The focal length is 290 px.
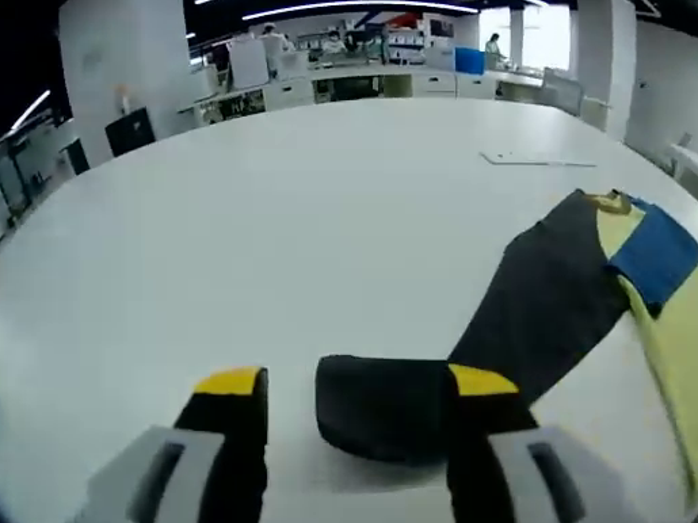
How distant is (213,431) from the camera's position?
6.7cm

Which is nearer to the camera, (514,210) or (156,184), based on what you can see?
(514,210)

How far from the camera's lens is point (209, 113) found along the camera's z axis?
2.226 metres

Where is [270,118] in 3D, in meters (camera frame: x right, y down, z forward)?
(-0.243, -0.437, 0.780)

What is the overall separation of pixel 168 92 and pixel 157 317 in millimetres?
2531

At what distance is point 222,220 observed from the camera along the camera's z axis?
34.3cm

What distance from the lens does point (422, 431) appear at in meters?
0.131

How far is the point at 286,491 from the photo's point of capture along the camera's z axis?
0.399 feet

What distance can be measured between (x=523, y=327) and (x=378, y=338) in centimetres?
11.3

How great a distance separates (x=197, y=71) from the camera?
5.418 ft

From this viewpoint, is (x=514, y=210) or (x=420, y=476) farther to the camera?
(x=514, y=210)

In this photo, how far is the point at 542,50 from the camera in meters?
3.410

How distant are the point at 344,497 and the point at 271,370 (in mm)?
101

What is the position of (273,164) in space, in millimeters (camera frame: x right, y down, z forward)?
(-133, -169, 470)

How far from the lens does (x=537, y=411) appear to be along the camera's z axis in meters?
0.139

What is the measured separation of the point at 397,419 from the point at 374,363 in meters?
0.041

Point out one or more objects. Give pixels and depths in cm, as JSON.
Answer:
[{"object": "dark grey sleeve cuff", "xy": [384, 407], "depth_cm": 14.5}, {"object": "white table", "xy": [244, 231], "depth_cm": 31.9}]

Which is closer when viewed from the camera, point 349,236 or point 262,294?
point 262,294
